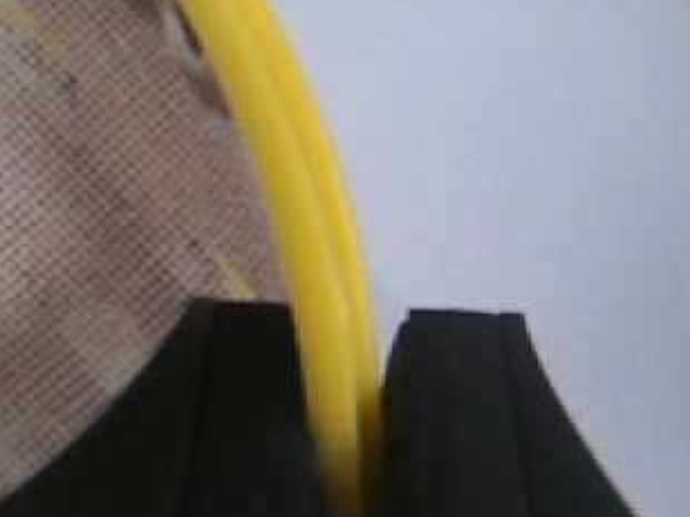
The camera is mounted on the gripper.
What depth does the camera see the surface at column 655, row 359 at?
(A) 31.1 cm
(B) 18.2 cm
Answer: (A) 31.1 cm
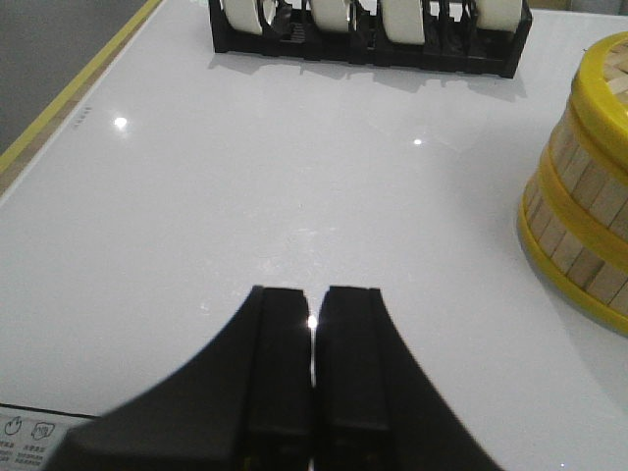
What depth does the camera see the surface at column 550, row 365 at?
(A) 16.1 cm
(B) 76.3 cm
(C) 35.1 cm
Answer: (C) 35.1 cm
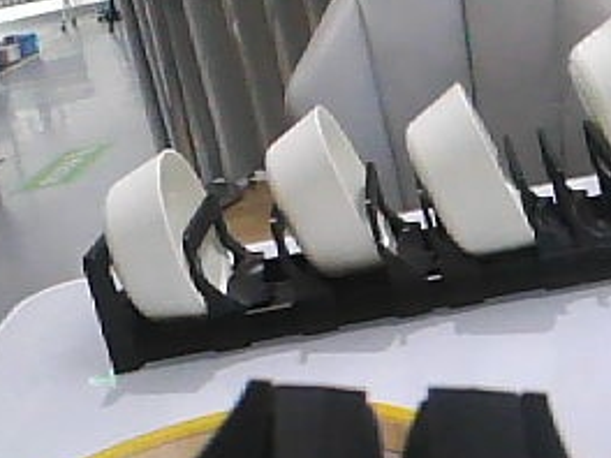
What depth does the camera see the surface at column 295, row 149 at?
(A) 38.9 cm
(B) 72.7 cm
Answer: (B) 72.7 cm
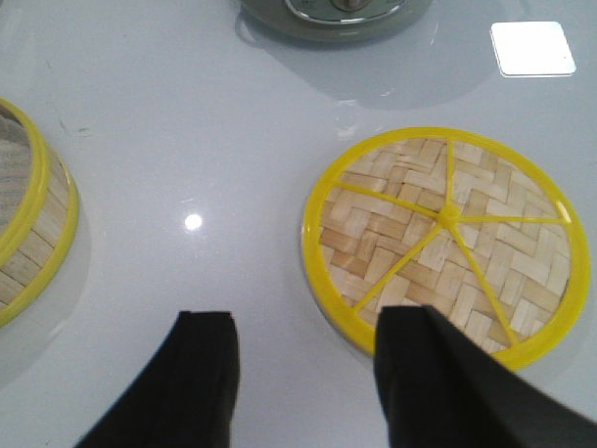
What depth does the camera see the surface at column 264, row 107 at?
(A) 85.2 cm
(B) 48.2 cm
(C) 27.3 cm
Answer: (B) 48.2 cm
